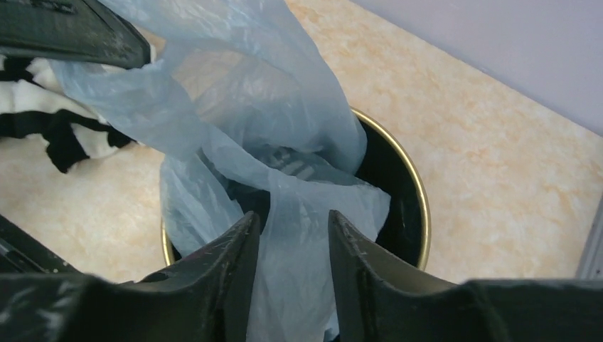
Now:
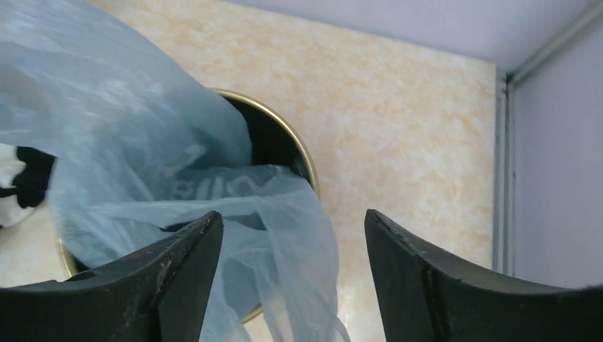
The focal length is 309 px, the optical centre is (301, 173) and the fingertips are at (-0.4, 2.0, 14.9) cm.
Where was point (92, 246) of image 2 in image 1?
[185, 227]
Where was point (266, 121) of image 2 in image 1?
[385, 148]
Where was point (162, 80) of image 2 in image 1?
[315, 91]
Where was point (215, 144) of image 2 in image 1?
[332, 148]
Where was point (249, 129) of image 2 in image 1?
[367, 148]
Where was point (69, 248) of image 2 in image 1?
[166, 225]
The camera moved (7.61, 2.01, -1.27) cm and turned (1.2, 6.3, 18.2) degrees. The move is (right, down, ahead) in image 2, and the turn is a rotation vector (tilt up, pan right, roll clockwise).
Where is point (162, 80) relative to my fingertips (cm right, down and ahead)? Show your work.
Same point in image 1: (315, 91)
Lens distortion: small
Without the rotation = (315, 91) rotated by (-1.2, -6.3, -18.2) degrees = (256, 102)
Disparity in x = 256 - 162 = 94 px
Pixels from centre = 256 - 301 = -45 px
Depth = (focal length * move right - pixels from centre * move ahead) / disparity = (309 * 7.61 - (-45) * (-1.27)) / 94 = (2351.49 - 57.15) / 94 = 2294.34 / 94 = 24.4 cm
Right of the camera = (x - centre x) * depth / focal length = (162 - 301) * 24.4 / 309 = -11.0 cm
Down from the camera = (y - centre y) * depth / focal length = (80 - 173) * 24.4 / 309 = -7.3 cm
From the fingertips = (right, down, depth) - fingertips = (-11.0, -7.3, 24.4) - (-0.4, 2.0, 14.9) = (-10.6, -9.3, 9.5) cm
If I closed now, would that point be between the fingertips? no
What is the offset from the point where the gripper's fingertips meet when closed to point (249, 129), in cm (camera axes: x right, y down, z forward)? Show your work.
Same point in image 1: (367, 148)
Lens distortion: small
Without the rotation = (367, 148) rotated by (-1.2, -6.3, -18.2) degrees = (323, 141)
Disparity in x = 323 - 249 = 74 px
Pixels from centre = 323 - 301 = 22 px
Depth = (focal length * move right - pixels from centre * move ahead) / disparity = (309 * 7.61 - 22 * (-1.27)) / 74 = (2351.49 - (-27.94)) / 74 = 2379.43 / 74 = 32.2 cm
Right of the camera = (x - centre x) * depth / focal length = (249 - 301) * 32.2 / 309 = -5.4 cm
Down from the camera = (y - centre y) * depth / focal length = (129 - 173) * 32.2 / 309 = -4.6 cm
From the fingertips = (right, down, depth) - fingertips = (-5.4, -4.6, 32.2) - (-0.4, 2.0, 14.9) = (-5.0, -6.6, 17.3) cm
If I closed now, would that point be between the fingertips? no
